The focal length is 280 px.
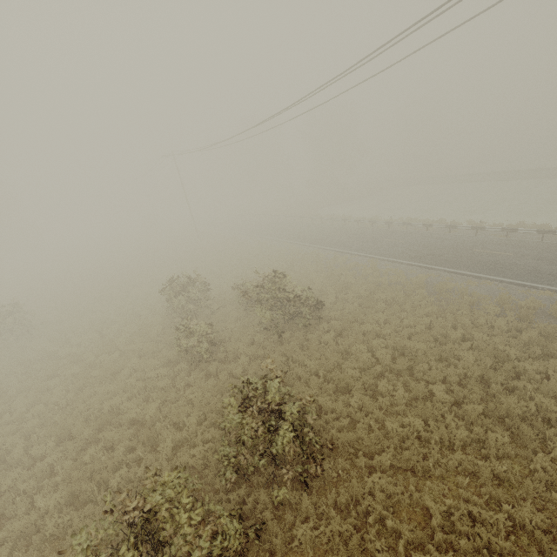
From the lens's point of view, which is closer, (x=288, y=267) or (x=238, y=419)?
(x=238, y=419)

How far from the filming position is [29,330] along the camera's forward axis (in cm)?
1911

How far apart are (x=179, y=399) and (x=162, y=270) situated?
797 inches

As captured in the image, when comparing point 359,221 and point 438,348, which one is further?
point 359,221

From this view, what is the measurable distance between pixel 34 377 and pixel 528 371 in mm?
22171

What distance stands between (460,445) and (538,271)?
43.0 ft

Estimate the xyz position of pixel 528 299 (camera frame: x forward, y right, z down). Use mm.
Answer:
(12906, 11595, 988)

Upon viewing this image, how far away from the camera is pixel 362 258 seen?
73.9 ft

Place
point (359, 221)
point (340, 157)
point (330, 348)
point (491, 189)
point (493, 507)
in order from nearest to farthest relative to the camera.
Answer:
point (493, 507) → point (330, 348) → point (359, 221) → point (491, 189) → point (340, 157)

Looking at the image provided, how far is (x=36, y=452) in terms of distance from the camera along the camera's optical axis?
9984mm

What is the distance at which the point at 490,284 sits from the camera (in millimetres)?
15297

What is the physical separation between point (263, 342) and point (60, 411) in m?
9.23

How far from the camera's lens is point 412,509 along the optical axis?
265 inches

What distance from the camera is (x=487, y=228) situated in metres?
21.4

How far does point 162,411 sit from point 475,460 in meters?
10.4

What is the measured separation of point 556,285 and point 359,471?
14.0 metres

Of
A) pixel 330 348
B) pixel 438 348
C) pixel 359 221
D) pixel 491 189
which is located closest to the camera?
pixel 438 348

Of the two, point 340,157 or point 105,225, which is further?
point 105,225

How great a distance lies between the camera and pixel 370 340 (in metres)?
12.3

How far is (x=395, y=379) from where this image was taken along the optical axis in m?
10.6

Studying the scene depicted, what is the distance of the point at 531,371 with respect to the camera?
9609 mm

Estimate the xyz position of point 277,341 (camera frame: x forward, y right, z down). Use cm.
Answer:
(1405, -7, 318)
